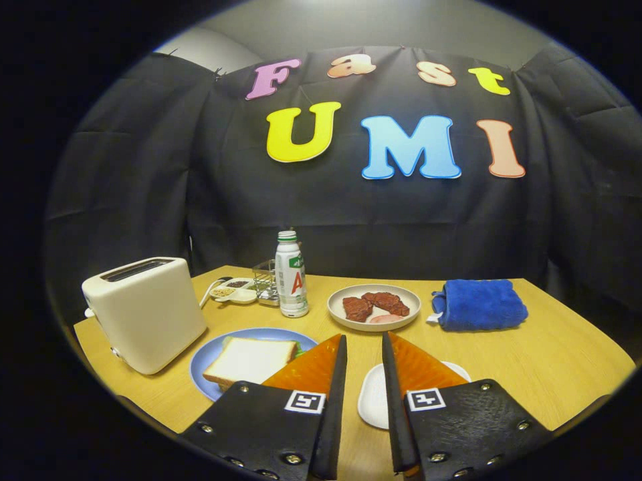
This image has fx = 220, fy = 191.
(1) Can you tell me whether pixel (414, 134) or pixel (281, 174) is closer to the camera?
Solution: Pixel (414, 134).
(2) Compute the depth of pixel (507, 215) in camera coordinates. (Unit: centimetres) Say it as you would aloud.
Solution: Fifty-three centimetres.
(3) Pixel (318, 91) is less than 40 centimetres from camera, true? Yes or no?
Solution: No.
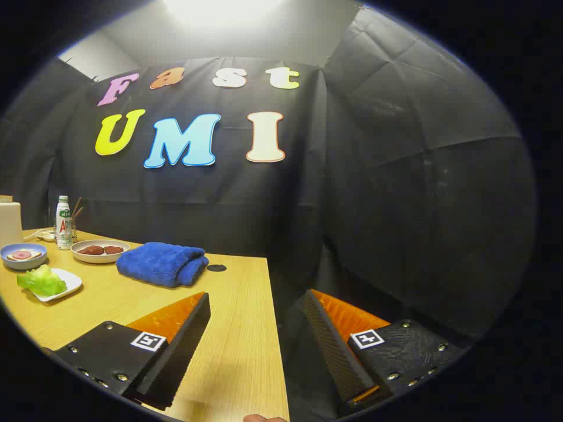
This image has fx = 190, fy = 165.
(4) Compute the depth of pixel (291, 190) in camera coordinates. (Unit: centimetres) Say it as you would aloud.
Solution: Sixty-five centimetres.
(5) Pixel (135, 139) is less than 40 centimetres from camera, true? Yes or no?
Solution: No.
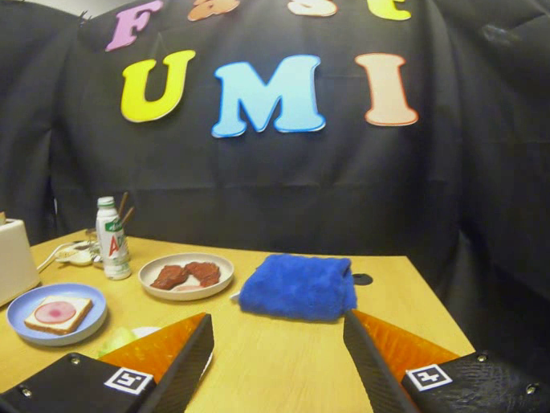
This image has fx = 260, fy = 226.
(6) Compute the depth of pixel (140, 124) in camera coordinates. (Unit: centimetres) Say it as you would aloud.
Solution: Sixty-seven centimetres.
(7) Pixel (311, 123) is less than 24 centimetres from camera, true? Yes or no?
Solution: No.
